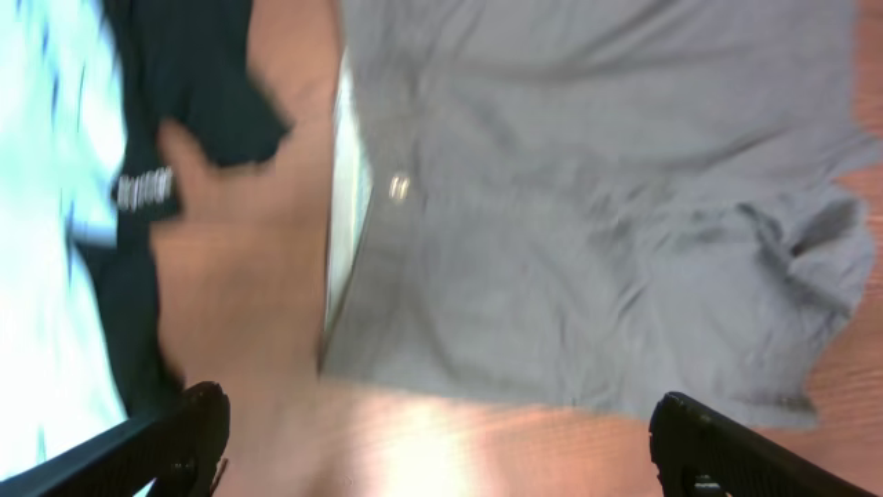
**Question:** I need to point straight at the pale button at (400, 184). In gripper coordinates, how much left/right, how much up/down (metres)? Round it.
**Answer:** 0.04 to the left, 0.05 down

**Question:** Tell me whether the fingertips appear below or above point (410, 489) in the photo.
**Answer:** above

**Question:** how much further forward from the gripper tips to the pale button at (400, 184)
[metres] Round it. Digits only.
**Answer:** 0.31

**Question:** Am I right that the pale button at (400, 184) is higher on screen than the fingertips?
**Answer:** yes

